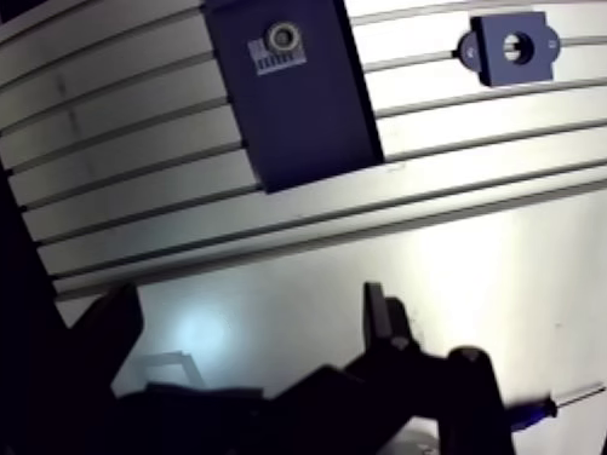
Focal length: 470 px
Prompt: Point x=40, y=61 — depth (metres)?
Response: 0.438 m

Prompt: which is deeper point x=23, y=212 or point x=173, y=23
Response: point x=23, y=212

Prompt: Camera distance of point x=40, y=143 (metres)?
Response: 0.477 m

Prompt: Less than 0.26 m between the lens and point x=531, y=122? Reply YES or NO.
Response: NO

Prompt: Depth to point x=555, y=211, please. Give it in metres.
Response: 0.491 m

